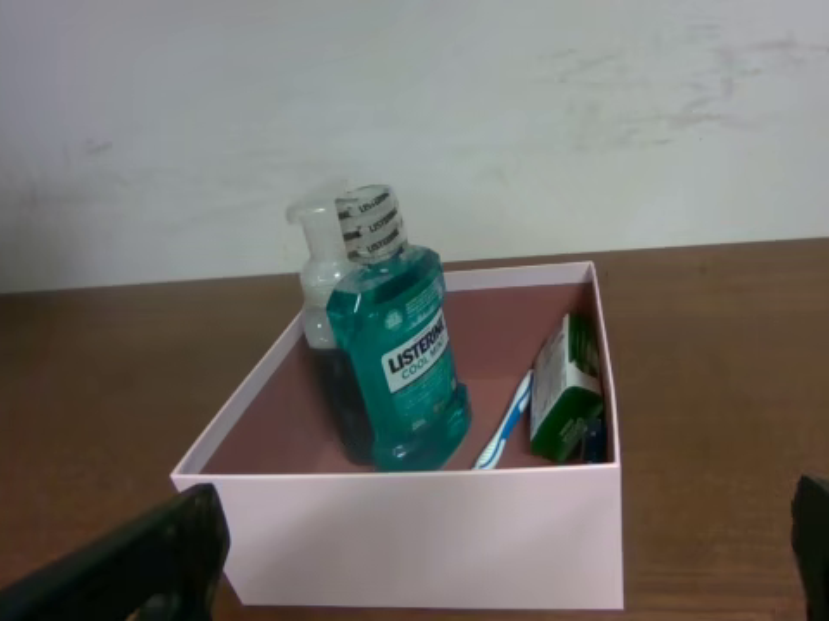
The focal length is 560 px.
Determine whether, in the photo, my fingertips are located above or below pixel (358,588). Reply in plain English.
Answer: In the photo, the fingertips are above pixel (358,588).
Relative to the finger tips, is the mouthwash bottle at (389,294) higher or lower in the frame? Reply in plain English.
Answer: The mouthwash bottle at (389,294) is higher in the frame.
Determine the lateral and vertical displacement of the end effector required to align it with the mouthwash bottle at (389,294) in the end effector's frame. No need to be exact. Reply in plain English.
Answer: The alignment correction needed for the mouthwash bottle at (389,294) in gripper coordinates is 55 mm to the left and 41 mm down.
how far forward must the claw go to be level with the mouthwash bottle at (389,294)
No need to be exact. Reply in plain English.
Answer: 193 mm forward.
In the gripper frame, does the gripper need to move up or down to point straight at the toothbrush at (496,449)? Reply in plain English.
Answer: For pointing at the toothbrush at (496,449), the required vertical shift in the tool frame is down.
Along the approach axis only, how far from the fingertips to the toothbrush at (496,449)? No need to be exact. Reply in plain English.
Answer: Approximately 213 mm.
